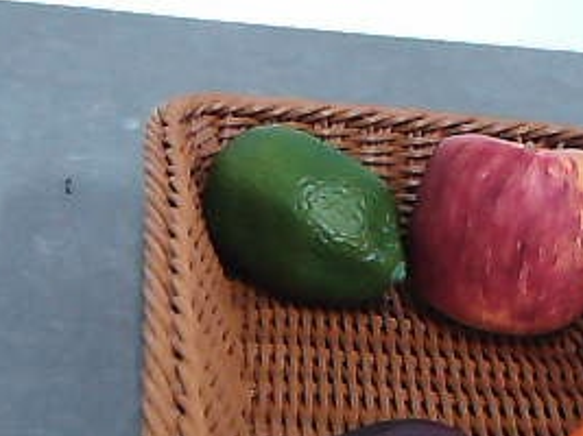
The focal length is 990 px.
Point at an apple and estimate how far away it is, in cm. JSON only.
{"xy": [514, 225], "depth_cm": 33.2}
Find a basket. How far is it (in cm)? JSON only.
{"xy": [252, 373], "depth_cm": 33.4}
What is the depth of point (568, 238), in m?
0.33
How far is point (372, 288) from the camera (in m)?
0.35
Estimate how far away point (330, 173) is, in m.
0.35
